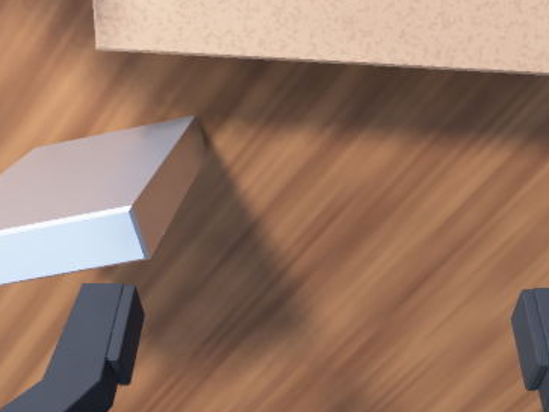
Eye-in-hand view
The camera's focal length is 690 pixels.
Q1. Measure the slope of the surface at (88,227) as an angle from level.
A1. approx. 0 degrees

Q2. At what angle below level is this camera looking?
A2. approx. 67 degrees

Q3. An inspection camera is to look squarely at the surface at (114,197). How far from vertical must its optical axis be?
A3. approx. 90 degrees

